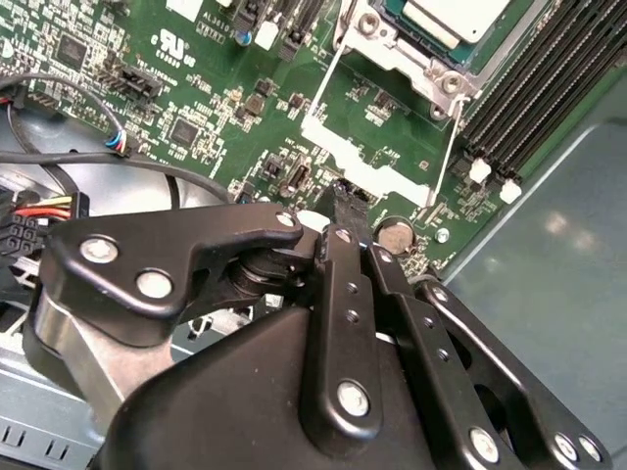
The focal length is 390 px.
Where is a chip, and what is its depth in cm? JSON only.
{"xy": [71, 51], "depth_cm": 17.2}
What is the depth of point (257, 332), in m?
0.077
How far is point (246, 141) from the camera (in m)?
0.193
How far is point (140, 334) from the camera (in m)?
0.066
